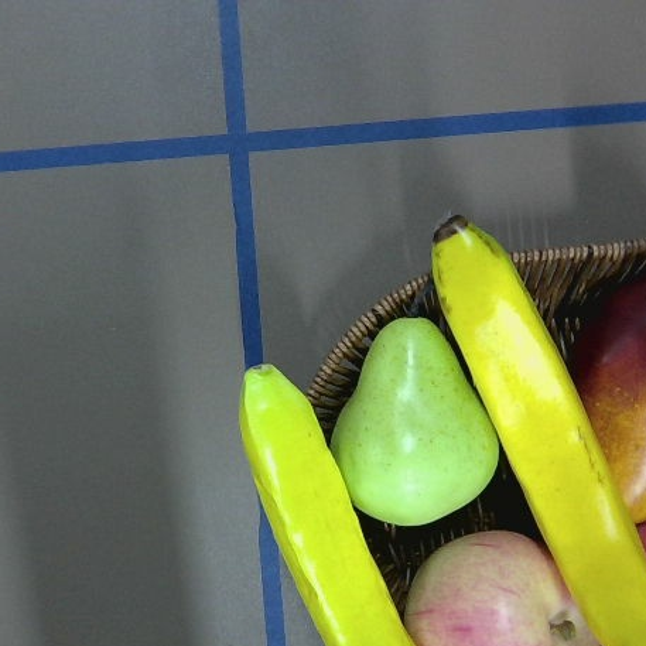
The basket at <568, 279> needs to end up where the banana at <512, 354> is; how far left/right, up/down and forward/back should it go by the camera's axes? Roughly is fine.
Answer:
0.04 m left, 0.03 m down, 0.04 m back
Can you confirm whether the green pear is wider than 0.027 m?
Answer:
Yep
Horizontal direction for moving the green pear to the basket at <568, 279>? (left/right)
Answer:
Right
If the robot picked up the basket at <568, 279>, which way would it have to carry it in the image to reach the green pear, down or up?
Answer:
Down
